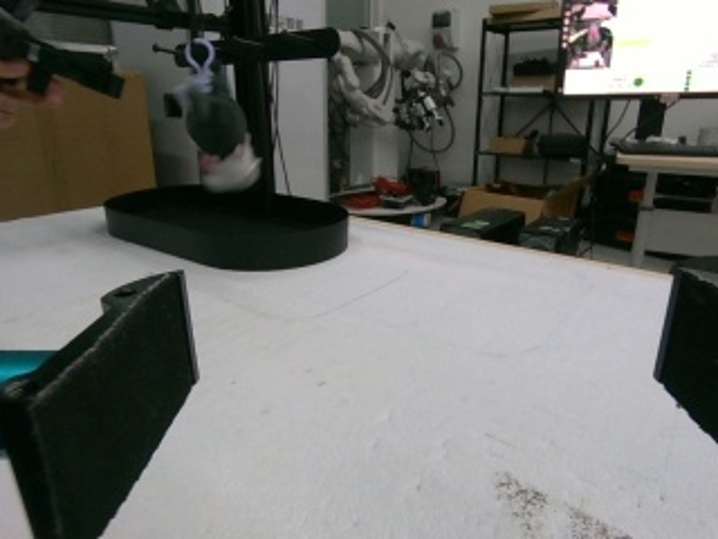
(1) depth from camera for the spot at (333, 252)
Roughly is fine.
Solution: 44 centimeters
(2) Is the gap between the camera and the spot at (14, 84) smaller than 30 centimeters? Reply YES or NO.
Solution: NO
(3) At what distance from the camera does the spot at (124, 459) appear? Roughly is fine.
Solution: 7 centimeters
(4) Tell me the distance from the viewpoint to the spot at (106, 122). Roughly is fine.
Solution: 196 centimeters
(5) What's the spatial distance between the spot at (124, 459) and the spot at (14, 84)? Roughly is fine.
Solution: 49 centimeters
(6) When you look at this photo, can you tell me which of the two, the spot at (241, 57) or the spot at (348, 64), is positioned farther away from the camera that took it?
Solution: the spot at (348, 64)
(7) Given 3.6 centimeters, is the spot at (117, 315) nearer the camera than that? Reply YES or NO.
Solution: NO
(8) How far is the spot at (348, 64) from the spot at (106, 122)? Roughly is fine.
Solution: 147 centimeters
